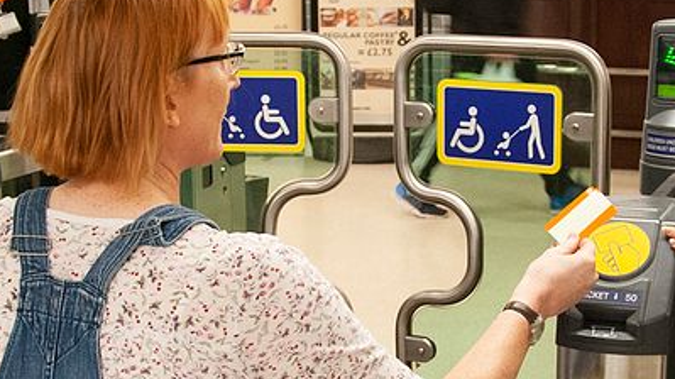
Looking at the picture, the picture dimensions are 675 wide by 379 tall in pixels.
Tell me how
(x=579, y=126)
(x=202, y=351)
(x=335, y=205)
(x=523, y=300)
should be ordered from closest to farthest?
(x=202, y=351)
(x=523, y=300)
(x=579, y=126)
(x=335, y=205)

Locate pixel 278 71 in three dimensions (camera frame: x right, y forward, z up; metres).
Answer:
(-0.14, 3.57, 0.29)

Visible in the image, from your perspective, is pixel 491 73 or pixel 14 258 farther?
pixel 491 73

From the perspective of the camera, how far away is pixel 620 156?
26.7 feet

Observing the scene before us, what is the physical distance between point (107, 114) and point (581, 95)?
184cm

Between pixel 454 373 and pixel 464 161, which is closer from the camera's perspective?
pixel 454 373

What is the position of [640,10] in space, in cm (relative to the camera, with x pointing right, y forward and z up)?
(170, 812, 100)

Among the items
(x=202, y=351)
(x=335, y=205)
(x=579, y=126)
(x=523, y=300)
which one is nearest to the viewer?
(x=202, y=351)

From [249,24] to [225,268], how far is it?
5952 mm

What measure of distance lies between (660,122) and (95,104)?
4.17 ft

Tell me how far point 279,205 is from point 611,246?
1600 millimetres

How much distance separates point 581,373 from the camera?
210 cm

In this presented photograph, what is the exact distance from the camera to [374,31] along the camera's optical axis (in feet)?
27.0

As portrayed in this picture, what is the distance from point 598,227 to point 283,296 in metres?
0.71

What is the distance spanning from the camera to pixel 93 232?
1.50 m

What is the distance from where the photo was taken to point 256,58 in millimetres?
3702

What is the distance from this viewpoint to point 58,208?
1539 mm

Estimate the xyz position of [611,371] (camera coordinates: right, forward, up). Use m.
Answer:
(0.40, 2.07, -0.26)

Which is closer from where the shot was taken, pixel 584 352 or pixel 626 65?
pixel 584 352

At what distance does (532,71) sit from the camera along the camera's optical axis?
3220 millimetres

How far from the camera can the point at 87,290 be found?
146 centimetres

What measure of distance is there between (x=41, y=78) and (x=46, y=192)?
4.7 inches

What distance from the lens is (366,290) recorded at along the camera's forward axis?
5520 millimetres
